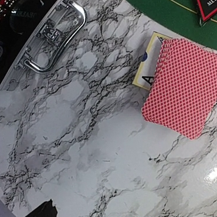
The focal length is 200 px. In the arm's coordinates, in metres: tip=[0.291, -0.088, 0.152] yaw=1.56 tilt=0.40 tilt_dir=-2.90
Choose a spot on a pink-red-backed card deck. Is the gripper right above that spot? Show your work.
Pink-red-backed card deck: at (186, 87)
Where the gripper would land: (151, 150)
Gap right in the image ≈ 0.037 m
Gap up in the image ≈ 0.072 m
Image right, in the arm's axes = (cos(yaw), sin(yaw)) = (cos(1.56), sin(1.56)) = (0.011, 1.000)
Image up, in the arm's axes = (-sin(yaw), cos(yaw)) = (-1.000, 0.011)
Move = gap right × image right + gap up × image up = 0.037 × (0.011, 1.000) + 0.072 × (-1.000, 0.011) = (-0.072, 0.038) m
Target = tip + move = (0.291, -0.088) + (-0.072, 0.038) = (0.219, -0.050) m
Distance to move = √((-0.072)² + 0.038²) = 0.081 m
Lined up (within 0.02 m)? 0.081 ≥ 0.02, so no
